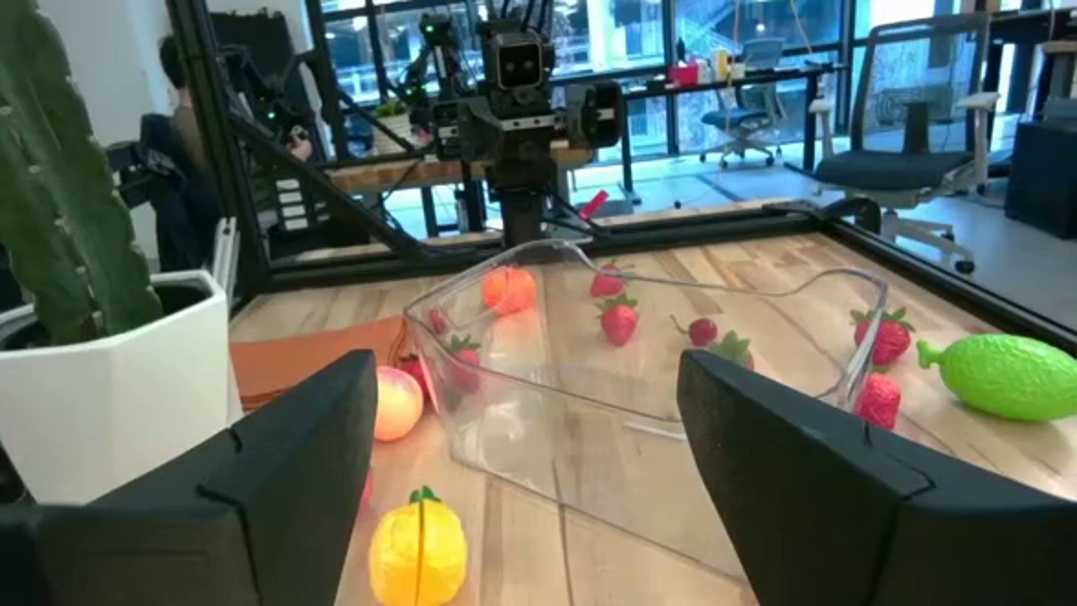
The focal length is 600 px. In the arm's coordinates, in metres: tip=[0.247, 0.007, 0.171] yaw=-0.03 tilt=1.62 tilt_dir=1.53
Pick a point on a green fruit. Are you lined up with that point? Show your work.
Green fruit: at (1010, 375)
Spot straight below the gripper: below the picture
Gap right in the picture: about 0.286 m
Gap up in the picture: about 0.224 m
Picture right, in the arm's axes = (cos(yaw), sin(yaw)) = (cos(-0.03), sin(-0.03)) = (1.000, -0.030)
Picture up, in the arm's axes = (-sin(yaw), cos(yaw)) = (0.030, 1.000)
Move = gap right * picture right + gap up * picture up = 0.286 * (1.000, -0.030) + 0.224 * (0.030, 1.000) = (0.293, 0.215) m
New position = tip + move = (0.247, 0.007) + (0.293, 0.215) = (0.540, 0.222) m
Distance to move = sqrt(0.293^2 + 0.215^2) = 0.363 m
Lined up (within 0.02 m)? 0.363 >= 0.02, so no
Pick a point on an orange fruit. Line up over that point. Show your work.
Orange fruit: at (509, 291)
Spot straight below the gripper: below the picture
Gap right in the picture: about -0.008 m
Gap up in the picture: about 0.379 m
Picture right, in the arm's axes = (cos(yaw), sin(yaw)) = (cos(-0.03), sin(-0.03)) = (1.000, -0.030)
Picture up, in the arm's axes = (-sin(yaw), cos(yaw)) = (0.030, 1.000)
Move = gap right * picture right + gap up * picture up = -0.008 * (1.000, -0.030) + 0.379 * (0.030, 1.000) = (0.003, 0.379) m
New position = tip + move = (0.247, 0.007) + (0.003, 0.379) = (0.250, 0.386) m
Distance to move = sqrt(0.003^2 + 0.379^2) = 0.379 m
Lined up already (within 0.02 m)? 0.379 >= 0.02, so no
